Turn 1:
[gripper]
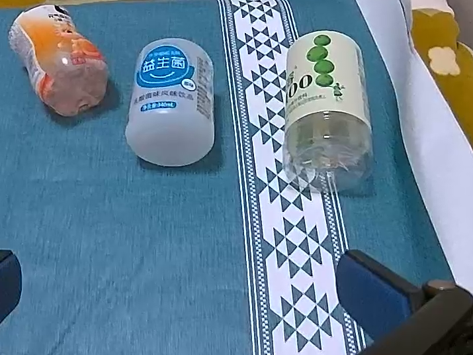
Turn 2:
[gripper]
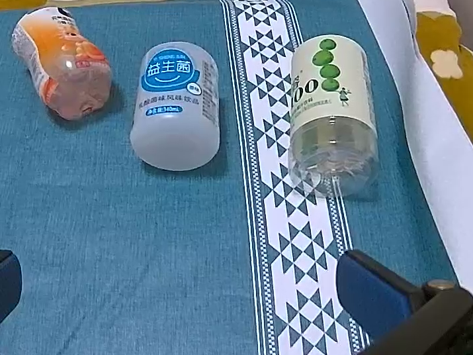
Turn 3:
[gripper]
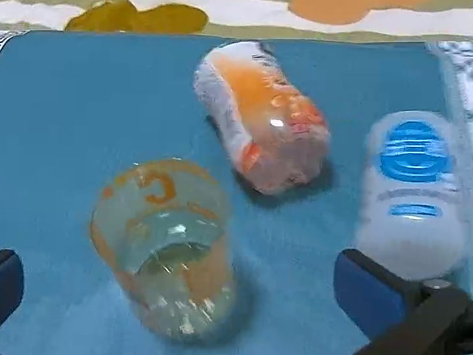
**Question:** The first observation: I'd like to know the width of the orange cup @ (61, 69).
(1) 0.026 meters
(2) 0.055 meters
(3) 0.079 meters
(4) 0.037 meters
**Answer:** 2

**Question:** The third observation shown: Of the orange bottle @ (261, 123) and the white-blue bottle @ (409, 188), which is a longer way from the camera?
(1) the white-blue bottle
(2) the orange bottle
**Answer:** 2

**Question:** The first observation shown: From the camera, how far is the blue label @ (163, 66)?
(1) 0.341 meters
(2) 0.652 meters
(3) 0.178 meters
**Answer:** 1

